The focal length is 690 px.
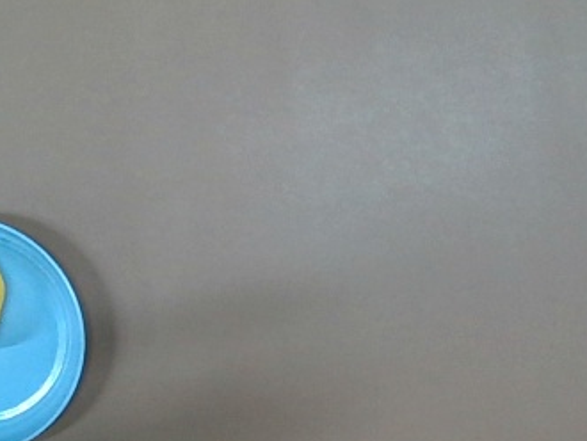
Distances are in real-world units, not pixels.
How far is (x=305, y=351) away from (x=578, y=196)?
10.17 inches

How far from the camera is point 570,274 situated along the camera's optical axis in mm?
560

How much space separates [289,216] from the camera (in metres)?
0.565

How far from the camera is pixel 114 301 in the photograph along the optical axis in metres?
0.568

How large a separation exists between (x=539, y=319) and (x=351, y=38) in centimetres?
27.6

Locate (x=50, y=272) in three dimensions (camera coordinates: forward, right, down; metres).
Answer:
(0.556, -0.194, 0.043)

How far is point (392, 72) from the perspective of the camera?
564 millimetres

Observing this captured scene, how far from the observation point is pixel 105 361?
0.567 meters

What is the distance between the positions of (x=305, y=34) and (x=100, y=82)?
16.8 cm

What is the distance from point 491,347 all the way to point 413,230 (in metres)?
0.118

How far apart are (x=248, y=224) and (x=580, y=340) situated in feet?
0.960

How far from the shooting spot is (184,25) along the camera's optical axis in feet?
1.862

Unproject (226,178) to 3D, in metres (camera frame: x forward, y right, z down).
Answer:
(0.566, -0.053, -0.033)

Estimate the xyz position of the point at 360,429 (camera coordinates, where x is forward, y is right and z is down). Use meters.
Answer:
(0.562, 0.056, 0.175)

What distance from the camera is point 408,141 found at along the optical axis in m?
0.563

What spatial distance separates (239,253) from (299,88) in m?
0.142

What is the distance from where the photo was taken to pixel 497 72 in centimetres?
56.2

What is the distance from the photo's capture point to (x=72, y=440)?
56.7 centimetres
